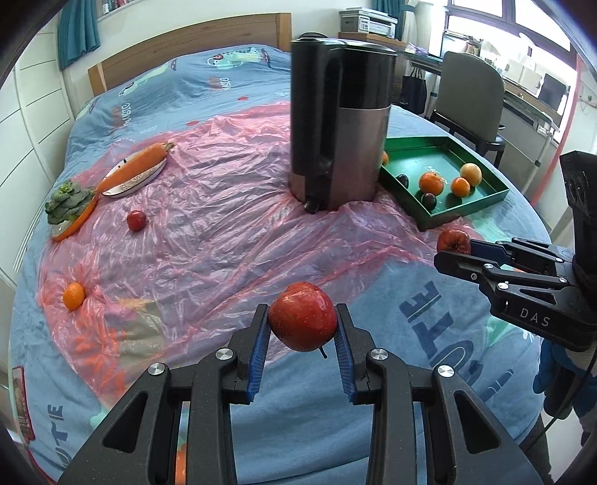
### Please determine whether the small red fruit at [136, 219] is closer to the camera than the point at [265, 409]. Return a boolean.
False

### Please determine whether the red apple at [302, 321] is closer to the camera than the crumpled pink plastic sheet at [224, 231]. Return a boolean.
True

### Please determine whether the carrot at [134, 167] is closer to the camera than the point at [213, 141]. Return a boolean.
True

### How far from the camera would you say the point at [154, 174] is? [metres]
0.392

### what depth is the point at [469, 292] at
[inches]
9.1

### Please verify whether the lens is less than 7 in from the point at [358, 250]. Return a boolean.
False

